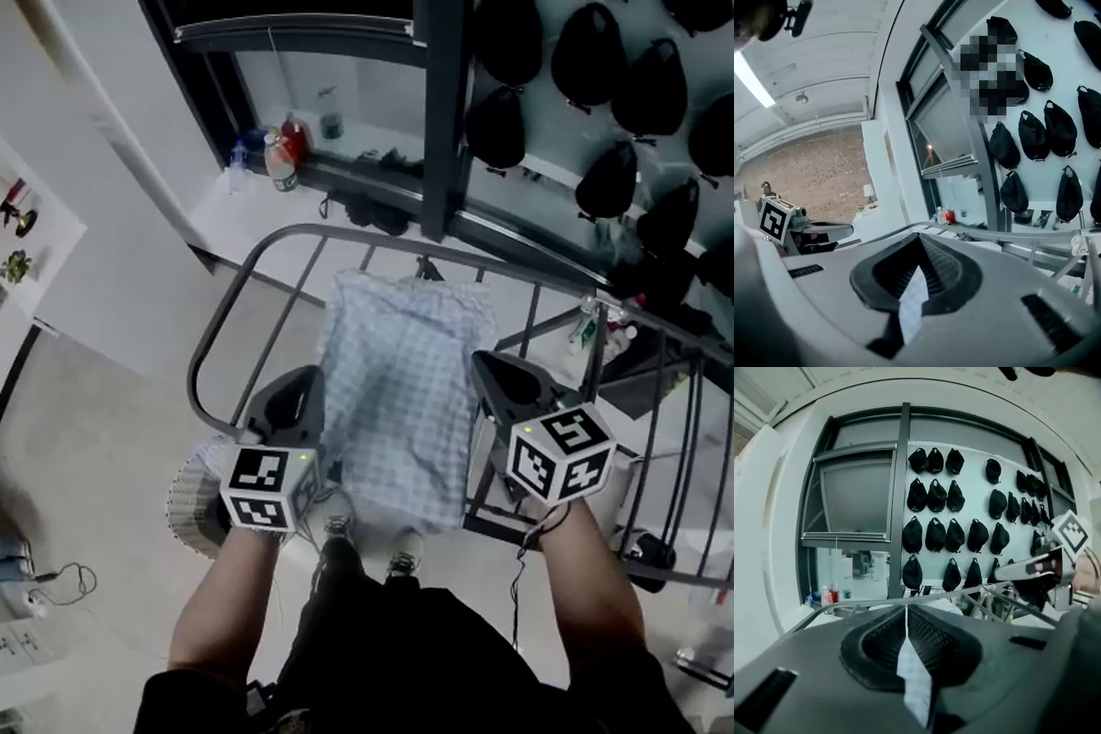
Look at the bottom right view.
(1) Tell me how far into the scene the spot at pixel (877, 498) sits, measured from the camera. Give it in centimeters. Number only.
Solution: 93.4
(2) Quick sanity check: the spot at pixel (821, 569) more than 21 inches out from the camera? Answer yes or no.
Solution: Yes.
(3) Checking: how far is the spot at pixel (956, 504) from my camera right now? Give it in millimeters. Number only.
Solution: 838
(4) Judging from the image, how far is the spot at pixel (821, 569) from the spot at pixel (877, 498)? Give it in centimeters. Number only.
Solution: 94.2
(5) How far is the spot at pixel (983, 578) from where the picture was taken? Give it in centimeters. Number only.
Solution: 92.9
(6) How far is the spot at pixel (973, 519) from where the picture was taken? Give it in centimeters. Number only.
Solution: 89.2
